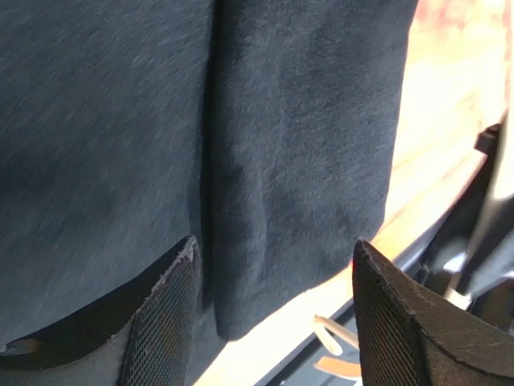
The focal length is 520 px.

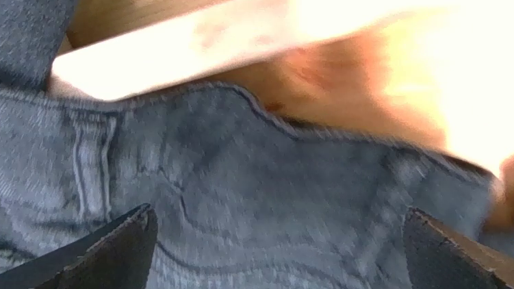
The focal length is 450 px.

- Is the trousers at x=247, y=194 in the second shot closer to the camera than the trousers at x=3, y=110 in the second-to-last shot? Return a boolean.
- false
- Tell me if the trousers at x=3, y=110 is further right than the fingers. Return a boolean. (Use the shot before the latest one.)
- false
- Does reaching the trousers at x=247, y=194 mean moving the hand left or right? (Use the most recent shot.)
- left
